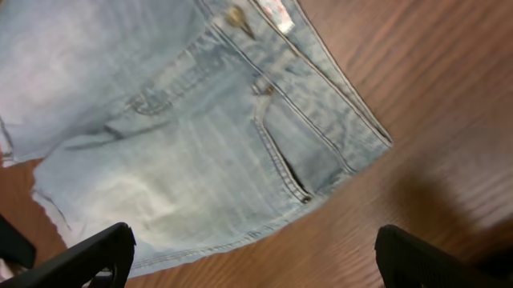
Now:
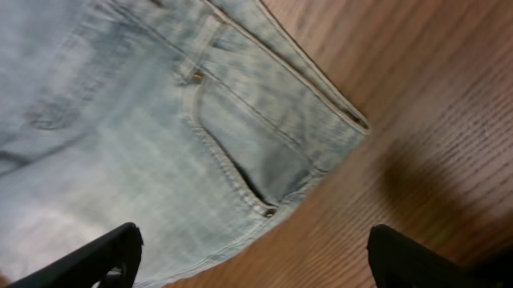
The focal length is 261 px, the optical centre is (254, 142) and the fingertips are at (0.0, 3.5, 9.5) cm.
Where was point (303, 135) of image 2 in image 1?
[342, 142]
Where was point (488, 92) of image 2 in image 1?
[483, 129]
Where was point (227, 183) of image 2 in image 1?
[276, 173]
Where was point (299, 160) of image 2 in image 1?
[335, 160]
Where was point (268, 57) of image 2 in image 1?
[326, 83]
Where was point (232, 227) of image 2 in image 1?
[273, 208]
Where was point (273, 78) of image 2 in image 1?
[327, 98]
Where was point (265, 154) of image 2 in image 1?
[309, 154]
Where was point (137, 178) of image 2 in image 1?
[202, 161]
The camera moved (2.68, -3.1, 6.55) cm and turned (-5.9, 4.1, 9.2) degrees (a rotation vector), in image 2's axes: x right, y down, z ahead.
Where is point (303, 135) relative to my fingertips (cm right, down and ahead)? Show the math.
Match in image 1: (342, 142)
Lens distortion: small
Corrected for the turn = (342, 142) rotated by (5.9, -4.1, -9.2) degrees = (319, 103)
Disparity in y = 103 - 135 = -32 px
Pixels from centre = 103 - 142 = -39 px
Depth = (focal length · move down - pixels from centre · move ahead) / disparity = (261 · (-3.1) - (-39) · 6.55) / (-32) = (-809.1 - (-255.45)) / (-32) = -553.65 / (-32) = 17.3 cm
Right of the camera = (x - centre x) · depth / focal length = (303 - 254) · 17.3 / 261 = 3.2 cm
Down from the camera = (y - centre y) · depth / focal length = (135 - 142) · 17.3 / 261 = -0.5 cm
Offset = (right, down, depth) - fingertips = (3.2, -0.5, 17.3) - (0.0, 3.5, 9.5) = (3.2, -4.0, 7.8) cm
If I closed now, would that point be between the fingertips? no
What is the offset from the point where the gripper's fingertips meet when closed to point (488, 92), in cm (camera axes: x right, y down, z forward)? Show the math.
Match in image 1: (483, 129)
Lens distortion: small
Corrected for the turn = (483, 129) rotated by (5.9, -4.1, -9.2) degrees = (449, 70)
Disparity in x = 449 - 488 = -39 px
Pixels from centre = 449 - 254 = 195 px
Depth = (focal length · move right - pixels from centre · move ahead) / disparity = (261 · 2.68 - 195 · 6.55) / (-39) = (699.48 - 1277.25) / (-39) = -577.77 / (-39) = 14.8 cm
Right of the camera ≈ 13.5 cm
Down from the camera ≈ -2.9 cm
Offset = (right, down, depth) - fingertips = (13.5, -2.9, 14.8) - (0.0, 3.5, 9.5) = (13.5, -6.4, 5.3) cm
If I closed now, would that point be between the fingertips? no
